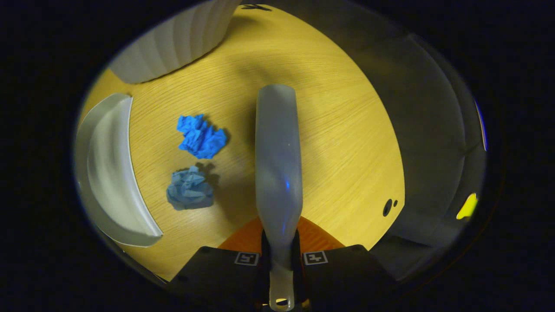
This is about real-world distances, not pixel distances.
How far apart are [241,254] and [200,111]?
5.35 inches

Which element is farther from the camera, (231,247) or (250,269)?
(231,247)

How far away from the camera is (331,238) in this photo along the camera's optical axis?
86 mm

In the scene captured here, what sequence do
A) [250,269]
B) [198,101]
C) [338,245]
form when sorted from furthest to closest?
[198,101] > [338,245] > [250,269]

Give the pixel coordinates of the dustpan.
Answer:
(108, 173)

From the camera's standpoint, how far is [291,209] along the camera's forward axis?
83 millimetres

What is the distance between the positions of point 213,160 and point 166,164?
51mm

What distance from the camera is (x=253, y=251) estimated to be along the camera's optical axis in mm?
77

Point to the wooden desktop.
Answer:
[338,130]

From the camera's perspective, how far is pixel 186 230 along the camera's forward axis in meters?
0.128

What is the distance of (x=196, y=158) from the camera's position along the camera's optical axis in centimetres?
12.0

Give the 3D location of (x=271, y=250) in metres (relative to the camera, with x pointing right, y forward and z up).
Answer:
(-0.002, 0.086, -0.065)

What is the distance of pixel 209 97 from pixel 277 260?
0.558ft

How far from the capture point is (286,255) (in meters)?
0.085

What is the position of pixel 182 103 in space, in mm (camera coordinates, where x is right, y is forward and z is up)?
(-89, 103, 72)

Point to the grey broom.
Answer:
(278, 156)

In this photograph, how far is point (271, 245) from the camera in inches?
3.39

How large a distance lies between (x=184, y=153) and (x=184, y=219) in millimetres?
82

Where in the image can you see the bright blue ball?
[202,136]

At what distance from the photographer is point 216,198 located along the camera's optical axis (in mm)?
134

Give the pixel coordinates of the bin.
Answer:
(177,39)

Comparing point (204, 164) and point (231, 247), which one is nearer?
point (231, 247)
